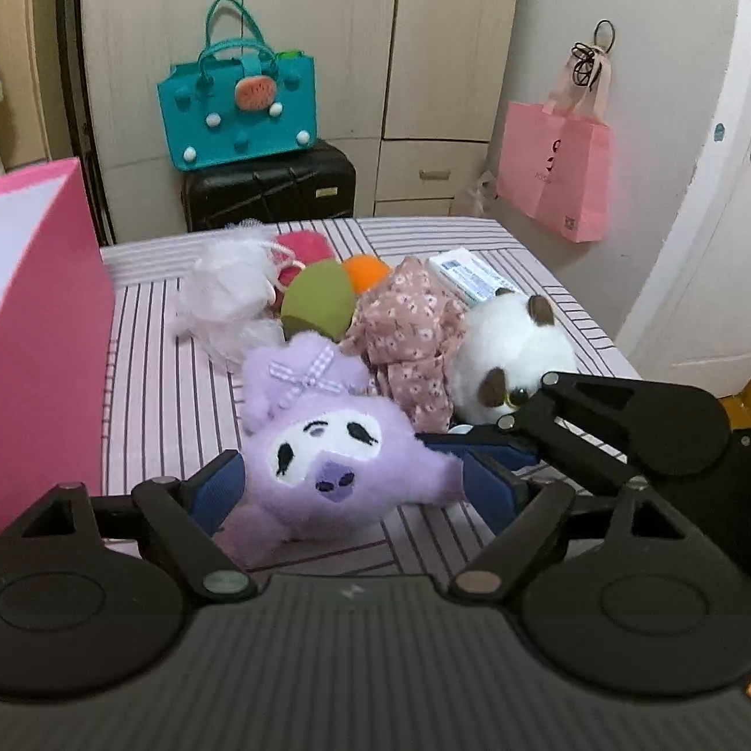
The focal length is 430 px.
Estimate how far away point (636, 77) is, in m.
0.57
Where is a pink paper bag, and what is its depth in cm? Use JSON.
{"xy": [554, 163], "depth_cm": 79.2}
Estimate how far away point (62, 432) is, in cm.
14.7
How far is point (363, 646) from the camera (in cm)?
4.4
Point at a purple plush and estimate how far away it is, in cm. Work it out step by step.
Position in the image: (311, 363)
Edge pixels: (245, 394), (350, 356)
Size in the image = sqrt((350 - 245)^2 + (394 - 356)^2) = 112 px
Real size ≈ 5.2 cm
Distance = focal length * real size / size in the image = 430 * 5.2 / 112 = 20.0 cm
